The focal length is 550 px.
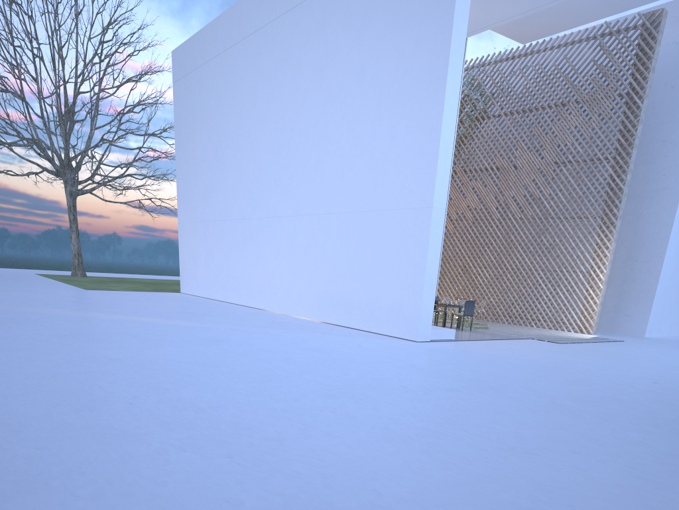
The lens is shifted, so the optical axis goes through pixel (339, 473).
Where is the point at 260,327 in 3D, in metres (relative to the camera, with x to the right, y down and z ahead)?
(-0.95, -1.77, 6.59)

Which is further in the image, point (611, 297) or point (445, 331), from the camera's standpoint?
point (611, 297)

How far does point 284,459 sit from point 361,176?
18.3 feet

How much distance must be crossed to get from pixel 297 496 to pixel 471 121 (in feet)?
32.8

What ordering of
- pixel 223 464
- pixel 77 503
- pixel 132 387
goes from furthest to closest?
pixel 132 387 → pixel 223 464 → pixel 77 503

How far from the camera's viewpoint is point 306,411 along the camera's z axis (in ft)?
9.68

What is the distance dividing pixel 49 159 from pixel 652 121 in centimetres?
1385

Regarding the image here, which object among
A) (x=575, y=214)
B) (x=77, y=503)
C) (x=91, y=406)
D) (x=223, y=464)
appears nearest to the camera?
(x=77, y=503)

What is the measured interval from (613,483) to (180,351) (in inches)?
140

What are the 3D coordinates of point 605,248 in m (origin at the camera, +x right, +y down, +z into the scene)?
(4.02, -3.42, 8.24)

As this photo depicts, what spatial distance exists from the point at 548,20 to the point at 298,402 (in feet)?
24.7

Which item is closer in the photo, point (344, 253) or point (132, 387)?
point (132, 387)

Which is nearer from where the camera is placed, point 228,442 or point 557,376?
point 228,442

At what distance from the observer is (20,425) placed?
2.40m

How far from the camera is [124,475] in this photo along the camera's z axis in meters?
1.93

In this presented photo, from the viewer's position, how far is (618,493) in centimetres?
208

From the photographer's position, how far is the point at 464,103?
9.41 meters

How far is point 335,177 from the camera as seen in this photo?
6.95m

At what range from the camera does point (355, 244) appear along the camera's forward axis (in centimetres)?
682

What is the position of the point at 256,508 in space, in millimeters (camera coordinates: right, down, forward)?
(-265, 108, 1750)

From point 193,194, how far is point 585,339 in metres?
7.75

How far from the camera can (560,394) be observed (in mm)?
3846

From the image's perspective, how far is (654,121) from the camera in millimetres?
8274
